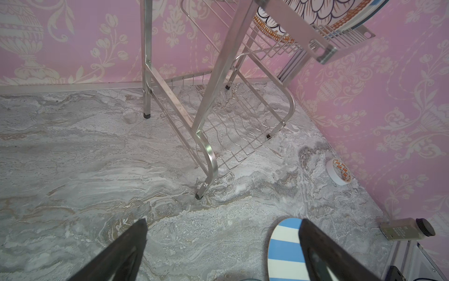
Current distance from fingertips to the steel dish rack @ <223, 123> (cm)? 40.4cm
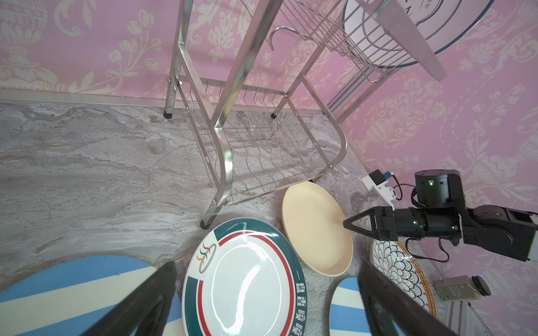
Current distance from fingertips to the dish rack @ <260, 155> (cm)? 39.2cm
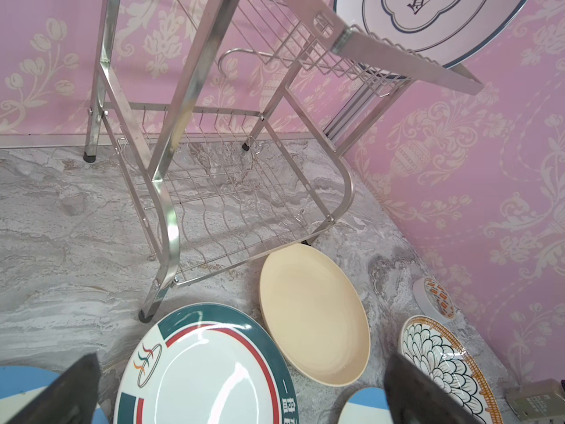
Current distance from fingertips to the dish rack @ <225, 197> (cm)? 43.2cm
